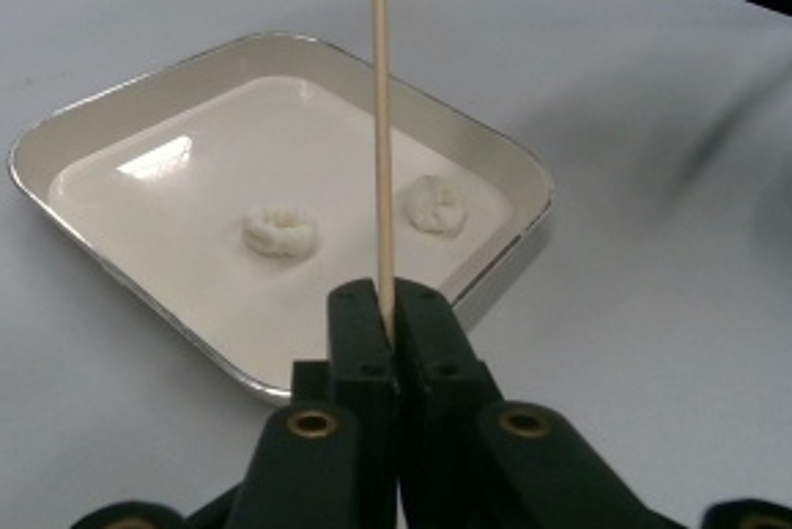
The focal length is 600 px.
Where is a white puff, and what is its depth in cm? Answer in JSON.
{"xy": [280, 228], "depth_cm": 19.3}
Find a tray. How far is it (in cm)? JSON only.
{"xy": [234, 132], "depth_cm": 24.2}
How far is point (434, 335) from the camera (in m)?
0.086
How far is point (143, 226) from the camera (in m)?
0.202
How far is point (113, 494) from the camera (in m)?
0.144
